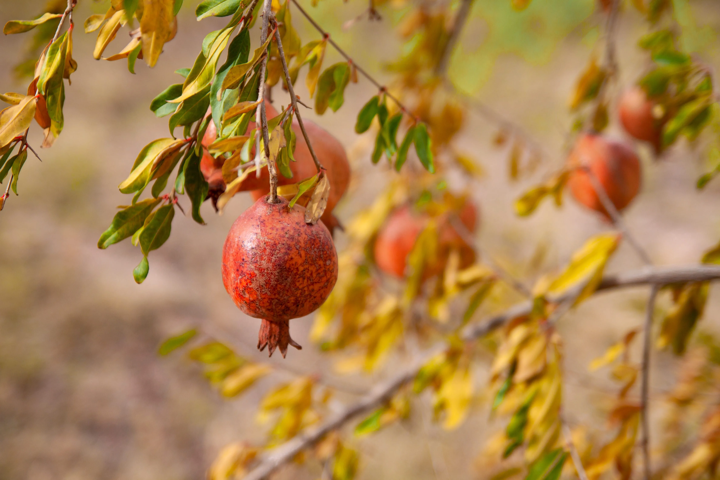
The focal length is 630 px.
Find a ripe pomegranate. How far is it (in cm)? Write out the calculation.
Pixel: (277, 268)
Opposite edges: (279, 198), (283, 356)
Apparent size = √((283 − 279)² + (356 − 198)²) = 158 px
True size ≈ 8.8 cm
Distance from the camera = focal length × true size ÷ apparent size = 630 × 8.8 ÷ 158 = 35.1 cm
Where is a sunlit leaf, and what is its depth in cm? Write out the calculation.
Pixel: (127, 222)
Opposite edges: (97, 247), (155, 199)
Apparent size = √((155 − 97)² + (247 − 199)²) = 75 px
True size ≈ 4.8 cm
Distance from the camera = focal length × true size ÷ apparent size = 630 × 4.8 ÷ 75 = 40.3 cm
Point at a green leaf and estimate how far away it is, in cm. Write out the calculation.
Pixel: (231, 61)
Opposite edges: (217, 131), (244, 28)
Apparent size = √((244 − 217)² + (131 − 28)²) = 106 px
True size ≈ 6.4 cm
Distance from the camera = focal length × true size ÷ apparent size = 630 × 6.4 ÷ 106 = 38.0 cm
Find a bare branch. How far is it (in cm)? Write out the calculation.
Pixel: (295, 98)
Opposite edges: (274, 16), (318, 173)
Apparent size = √((318 − 274)² + (173 − 16)²) = 163 px
True size ≈ 9.0 cm
Distance from the camera = focal length × true size ÷ apparent size = 630 × 9.0 ÷ 163 = 34.8 cm
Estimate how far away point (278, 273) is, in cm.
34.2
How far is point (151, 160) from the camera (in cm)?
38.5
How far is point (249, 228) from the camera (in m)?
0.346
